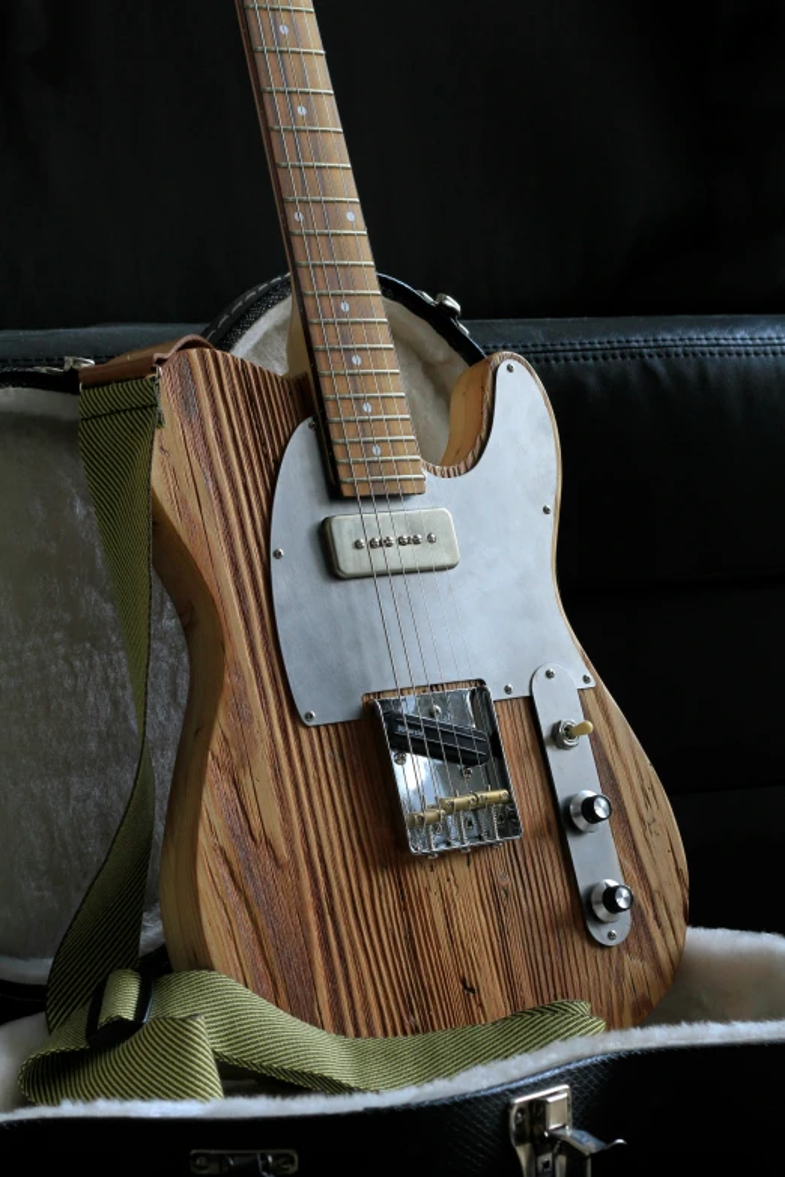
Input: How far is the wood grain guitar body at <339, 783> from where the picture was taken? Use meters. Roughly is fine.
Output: 1.09 m
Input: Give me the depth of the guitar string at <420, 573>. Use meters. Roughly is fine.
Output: 1.15 m
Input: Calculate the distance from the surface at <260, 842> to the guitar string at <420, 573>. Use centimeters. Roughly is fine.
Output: 19 cm
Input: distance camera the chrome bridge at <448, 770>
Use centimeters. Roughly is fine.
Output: 112 cm
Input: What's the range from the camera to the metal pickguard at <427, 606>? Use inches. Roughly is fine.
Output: 45 in
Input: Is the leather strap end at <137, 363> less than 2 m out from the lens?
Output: Yes
